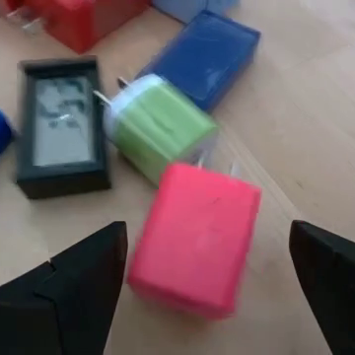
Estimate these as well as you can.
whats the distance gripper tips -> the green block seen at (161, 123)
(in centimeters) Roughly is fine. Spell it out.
four centimetres
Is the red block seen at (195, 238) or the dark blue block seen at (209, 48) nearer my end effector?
the red block
